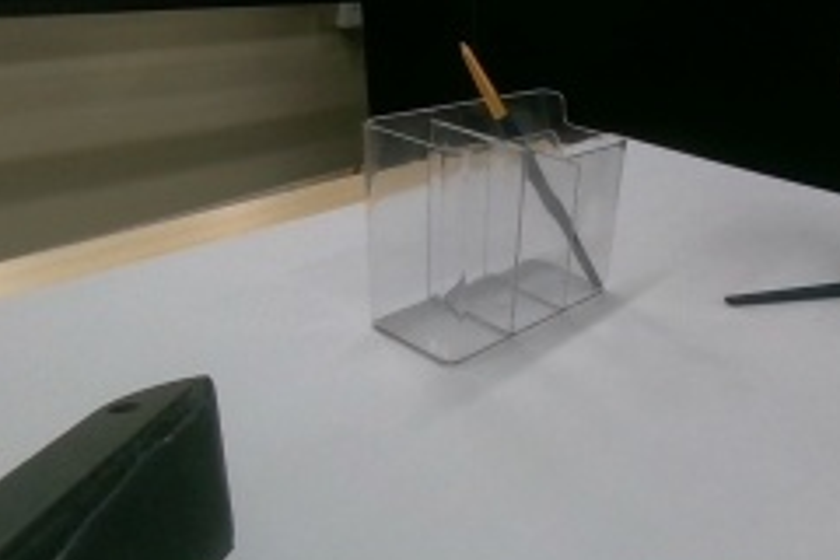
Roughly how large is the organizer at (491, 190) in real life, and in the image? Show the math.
Physical span ≈ 11.3 cm
Edges: (493, 118), (502, 338)
Span in the image = √((502 − 493)² + (338 − 118)²) = 220 px
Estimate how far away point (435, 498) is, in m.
0.271
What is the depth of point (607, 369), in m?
0.357
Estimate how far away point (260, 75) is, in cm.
168.7
